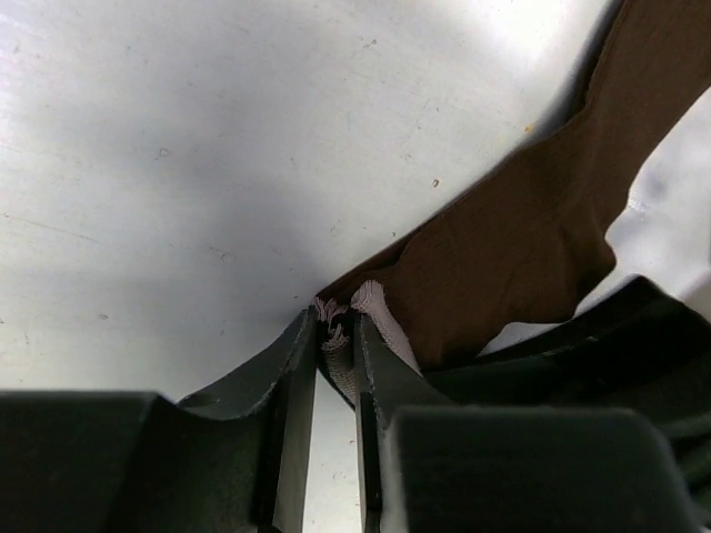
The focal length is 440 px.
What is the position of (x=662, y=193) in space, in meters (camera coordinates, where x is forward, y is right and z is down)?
(0.233, 0.167, -0.041)

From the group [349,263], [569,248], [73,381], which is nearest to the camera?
[73,381]

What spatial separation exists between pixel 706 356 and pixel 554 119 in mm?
106

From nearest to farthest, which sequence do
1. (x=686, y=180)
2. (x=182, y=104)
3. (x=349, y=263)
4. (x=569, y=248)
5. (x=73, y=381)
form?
(x=182, y=104), (x=73, y=381), (x=349, y=263), (x=569, y=248), (x=686, y=180)

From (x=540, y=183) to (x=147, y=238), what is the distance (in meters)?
0.14

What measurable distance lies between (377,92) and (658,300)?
152mm

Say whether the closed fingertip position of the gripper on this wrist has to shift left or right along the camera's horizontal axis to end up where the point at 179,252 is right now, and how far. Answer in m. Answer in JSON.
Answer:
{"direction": "left", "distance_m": 0.042}

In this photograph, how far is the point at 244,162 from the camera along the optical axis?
0.12m

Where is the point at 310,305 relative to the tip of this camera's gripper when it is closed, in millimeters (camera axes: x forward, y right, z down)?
(0, -9, -5)

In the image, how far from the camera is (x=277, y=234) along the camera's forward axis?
13.2cm

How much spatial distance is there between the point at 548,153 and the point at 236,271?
12.2 cm

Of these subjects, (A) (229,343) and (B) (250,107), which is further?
(A) (229,343)

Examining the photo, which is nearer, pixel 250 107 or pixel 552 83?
pixel 250 107

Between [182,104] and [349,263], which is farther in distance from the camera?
[349,263]

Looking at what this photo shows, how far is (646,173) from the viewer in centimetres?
21.6

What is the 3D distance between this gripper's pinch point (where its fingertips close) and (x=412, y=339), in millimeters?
42

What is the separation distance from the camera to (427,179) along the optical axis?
14.9cm

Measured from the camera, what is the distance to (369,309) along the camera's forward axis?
15.2cm

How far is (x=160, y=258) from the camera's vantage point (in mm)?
118

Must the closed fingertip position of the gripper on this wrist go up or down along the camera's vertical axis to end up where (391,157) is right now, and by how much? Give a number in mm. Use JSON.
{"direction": "up", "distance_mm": 53}

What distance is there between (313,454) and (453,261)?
4.20 inches

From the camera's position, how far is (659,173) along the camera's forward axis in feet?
0.73

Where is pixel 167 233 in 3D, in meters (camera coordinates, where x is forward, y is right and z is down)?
(0.115, -0.050, -0.010)

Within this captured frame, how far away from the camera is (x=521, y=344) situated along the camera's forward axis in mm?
213

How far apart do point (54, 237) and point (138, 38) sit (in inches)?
1.97

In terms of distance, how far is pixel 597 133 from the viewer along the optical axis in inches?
6.70

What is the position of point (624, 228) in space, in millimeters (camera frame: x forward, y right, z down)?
(231, 146, -22)
